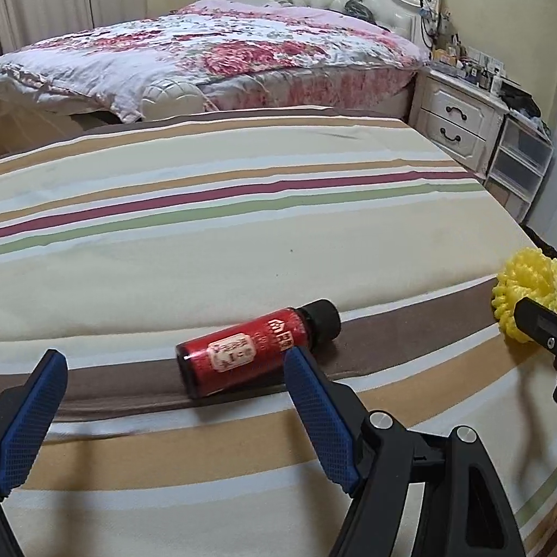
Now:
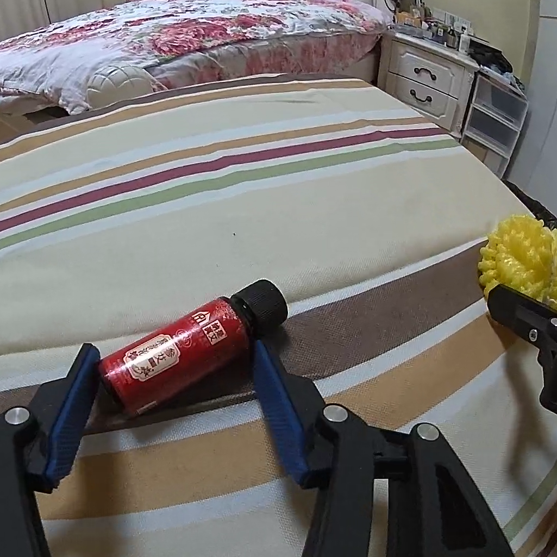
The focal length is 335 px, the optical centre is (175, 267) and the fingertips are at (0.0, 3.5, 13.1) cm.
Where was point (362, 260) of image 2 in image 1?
[397, 282]
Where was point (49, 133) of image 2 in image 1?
[113, 137]
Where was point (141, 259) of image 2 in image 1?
[210, 264]
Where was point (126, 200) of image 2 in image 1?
[193, 210]
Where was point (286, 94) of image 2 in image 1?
[334, 128]
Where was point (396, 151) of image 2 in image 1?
[428, 191]
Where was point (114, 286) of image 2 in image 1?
[186, 285]
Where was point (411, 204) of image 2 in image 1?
[439, 239]
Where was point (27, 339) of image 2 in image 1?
[101, 324]
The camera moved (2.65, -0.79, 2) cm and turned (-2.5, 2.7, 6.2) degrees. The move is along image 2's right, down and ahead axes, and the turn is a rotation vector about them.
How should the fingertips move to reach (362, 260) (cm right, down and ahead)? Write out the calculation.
In image 1: (397, 282)
Lens distortion: too large to triangulate
Depth ≈ 14.5 cm
Right of the camera ≈ 9.1 cm
Down from the camera ≈ -0.3 cm
From the fingertips = (right, down, depth) − fingertips = (9.1, -0.3, 14.5) − (0.0, 3.5, 13.1) = (9.1, -3.8, 1.4) cm
Between the fingers? no
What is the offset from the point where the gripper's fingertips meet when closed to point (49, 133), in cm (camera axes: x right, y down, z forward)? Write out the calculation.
In image 1: (113, 137)
Lens distortion: too large to triangulate
Depth ≈ 28.2 cm
Right of the camera ≈ -11.8 cm
Down from the camera ≈ -12.6 cm
From the fingertips = (right, down, depth) − fingertips = (-11.8, -12.6, 28.2) − (0.0, 3.5, 13.1) = (-11.8, -16.1, 15.1) cm
Between the fingers? no
